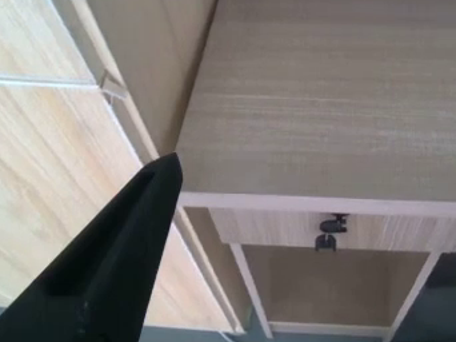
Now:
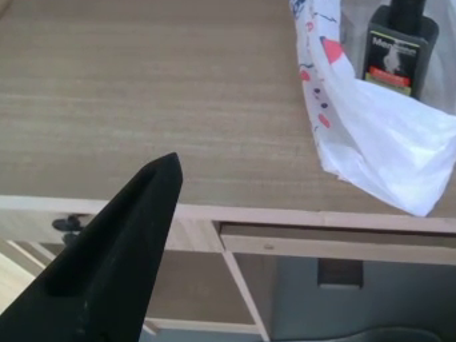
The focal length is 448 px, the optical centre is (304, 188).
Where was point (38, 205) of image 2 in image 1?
[324, 205]
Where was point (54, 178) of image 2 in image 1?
[338, 178]
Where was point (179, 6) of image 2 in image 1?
[388, 8]
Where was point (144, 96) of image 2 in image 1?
[394, 97]
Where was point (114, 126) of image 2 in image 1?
[376, 126]
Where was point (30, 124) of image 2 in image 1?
[290, 125]
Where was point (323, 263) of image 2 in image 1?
hidden
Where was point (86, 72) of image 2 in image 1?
[324, 73]
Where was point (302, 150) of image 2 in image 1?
out of view
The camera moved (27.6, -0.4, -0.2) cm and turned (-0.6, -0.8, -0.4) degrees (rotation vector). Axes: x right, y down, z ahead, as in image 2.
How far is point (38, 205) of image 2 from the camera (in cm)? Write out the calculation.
Match in image 1: (324, 205)
Lens distortion: small
With the camera's turn undone = (324, 205) rotated by (0.6, 0.8, 0.4) degrees = (330, 200)
Parallax in x = 330 - 38 = 292 px
Pixels from centre = 330 - 304 = 26 px
Depth = (focal length * move right - pixels from centre * move ahead) / parallax = (448 * 27.6 - 26 * (-0.2)) / 292 = (12364.8 - (-5.2)) / 292 = 12370 / 292 = 42.4 cm
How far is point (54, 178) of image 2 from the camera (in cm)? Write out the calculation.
Match in image 1: (338, 178)
Lens distortion: small
With the camera's turn undone = (338, 178) rotated by (0.6, 0.8, 0.4) degrees = (344, 174)
Parallax in x = 344 - 54 = 290 px
Pixels from centre = 344 - 304 = 40 px
Depth = (focal length * move right - pixels from centre * move ahead) / parallax = (448 * 27.6 - 40 * (-0.2)) / 290 = (12364.8 - (-8)) / 290 = 12372.8 / 290 = 42.7 cm
